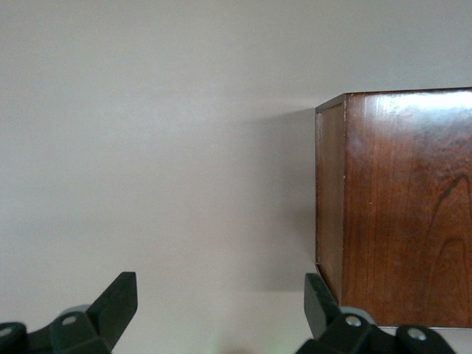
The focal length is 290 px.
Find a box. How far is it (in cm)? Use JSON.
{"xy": [391, 206], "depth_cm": 39.5}
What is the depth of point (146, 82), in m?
0.605
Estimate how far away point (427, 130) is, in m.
0.377
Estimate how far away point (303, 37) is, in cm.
56.8
